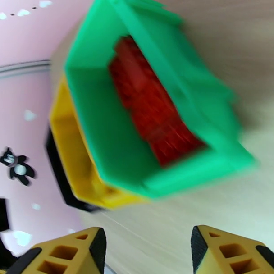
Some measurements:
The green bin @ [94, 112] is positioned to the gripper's left.
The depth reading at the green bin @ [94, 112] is 0.189 m.
